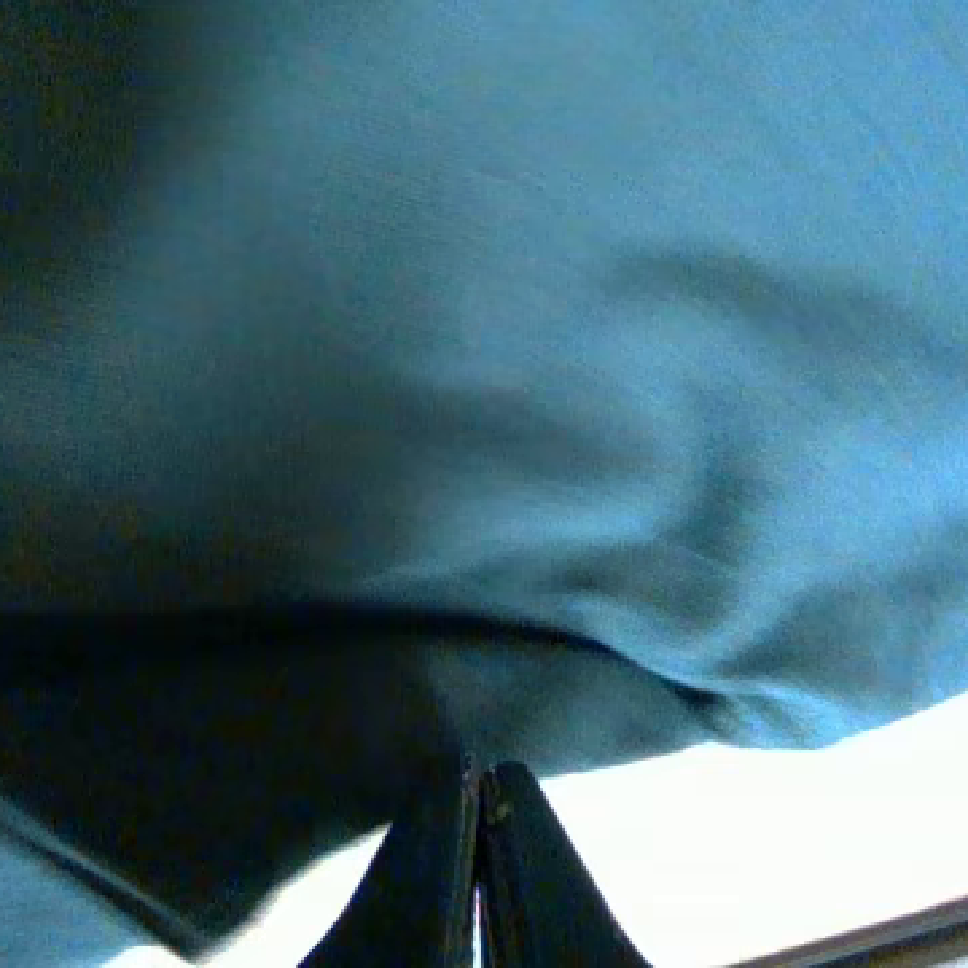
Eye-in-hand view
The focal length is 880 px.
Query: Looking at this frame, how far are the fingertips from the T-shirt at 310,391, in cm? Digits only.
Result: 4.9
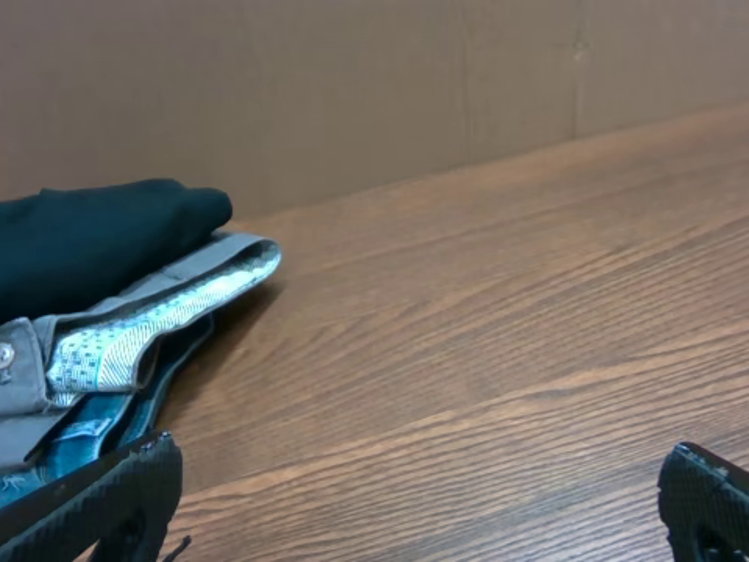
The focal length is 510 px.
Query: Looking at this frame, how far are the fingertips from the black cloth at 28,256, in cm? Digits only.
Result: 31.8
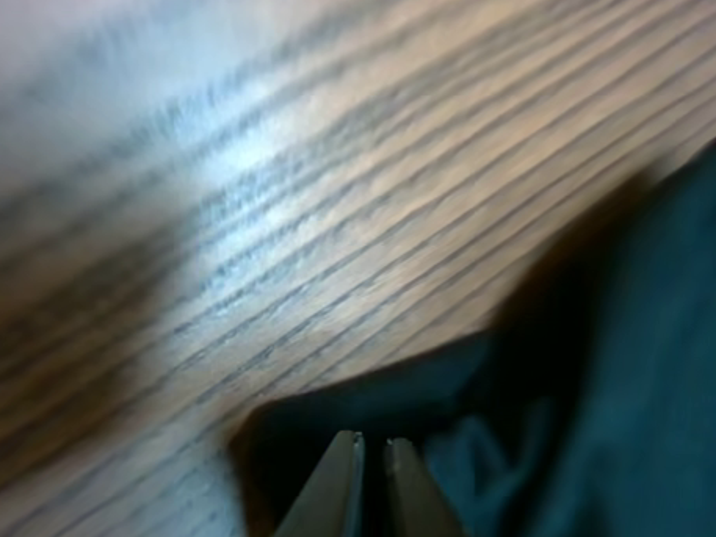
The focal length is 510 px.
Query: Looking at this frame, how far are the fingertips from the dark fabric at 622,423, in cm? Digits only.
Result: 7.0
